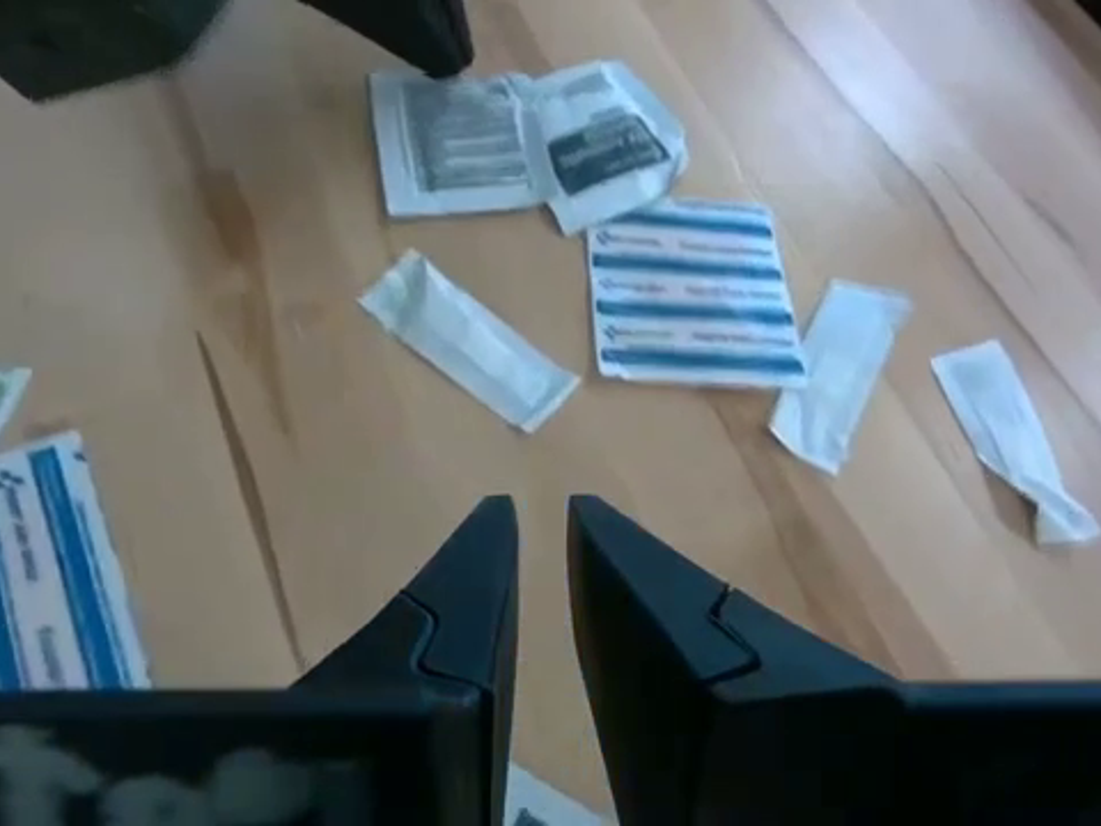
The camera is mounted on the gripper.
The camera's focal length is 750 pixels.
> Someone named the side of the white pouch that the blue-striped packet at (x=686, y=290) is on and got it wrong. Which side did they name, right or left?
Left.
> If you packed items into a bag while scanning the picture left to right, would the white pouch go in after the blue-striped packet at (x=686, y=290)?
No.
